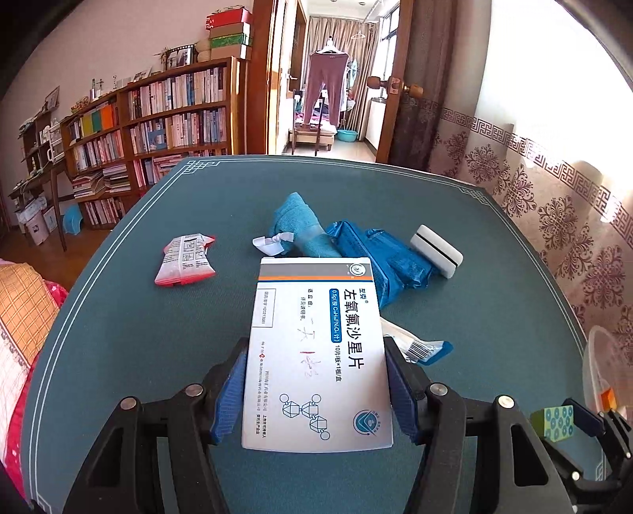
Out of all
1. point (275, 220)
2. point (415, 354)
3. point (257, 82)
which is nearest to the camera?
point (415, 354)

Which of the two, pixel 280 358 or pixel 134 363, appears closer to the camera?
pixel 280 358

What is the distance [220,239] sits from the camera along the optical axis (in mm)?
278

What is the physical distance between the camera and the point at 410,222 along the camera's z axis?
34.4 centimetres

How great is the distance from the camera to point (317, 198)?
361mm

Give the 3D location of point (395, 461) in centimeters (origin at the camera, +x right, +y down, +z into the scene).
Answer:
(5.7, 13.3, 13.4)

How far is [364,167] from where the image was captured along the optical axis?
1.561ft

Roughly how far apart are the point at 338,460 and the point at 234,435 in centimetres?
7.5

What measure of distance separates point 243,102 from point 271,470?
1546 mm

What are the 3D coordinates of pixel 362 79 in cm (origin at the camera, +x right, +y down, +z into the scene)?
(77.9, -347.8, 315.4)

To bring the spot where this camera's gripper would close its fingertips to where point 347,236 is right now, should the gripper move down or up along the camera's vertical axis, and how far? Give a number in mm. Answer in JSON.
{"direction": "up", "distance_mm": 74}

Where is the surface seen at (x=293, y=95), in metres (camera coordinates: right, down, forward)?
(-0.289, -2.181, 2.300)

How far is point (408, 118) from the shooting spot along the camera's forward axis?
81.5 centimetres

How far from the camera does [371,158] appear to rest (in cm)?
307.8

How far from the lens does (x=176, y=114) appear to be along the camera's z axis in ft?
3.258

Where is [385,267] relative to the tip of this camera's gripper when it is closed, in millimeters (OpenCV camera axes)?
(63, -45, 92)

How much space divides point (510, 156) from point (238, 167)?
686 millimetres

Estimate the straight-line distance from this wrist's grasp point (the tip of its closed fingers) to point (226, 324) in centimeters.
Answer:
10.8

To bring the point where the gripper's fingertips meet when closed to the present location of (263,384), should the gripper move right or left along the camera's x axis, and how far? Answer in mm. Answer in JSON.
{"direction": "left", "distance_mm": 23}

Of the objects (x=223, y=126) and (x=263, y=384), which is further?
(x=223, y=126)

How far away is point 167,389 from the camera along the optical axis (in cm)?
15.3

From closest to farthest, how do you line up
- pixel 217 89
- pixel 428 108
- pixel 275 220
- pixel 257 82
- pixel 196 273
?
1. pixel 196 273
2. pixel 275 220
3. pixel 428 108
4. pixel 217 89
5. pixel 257 82

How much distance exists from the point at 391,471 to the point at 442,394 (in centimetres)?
11.4

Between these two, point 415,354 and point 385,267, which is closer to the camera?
point 415,354

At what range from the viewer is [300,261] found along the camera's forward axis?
0.133m

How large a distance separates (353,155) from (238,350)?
3516mm

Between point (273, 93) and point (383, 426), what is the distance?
1.668m
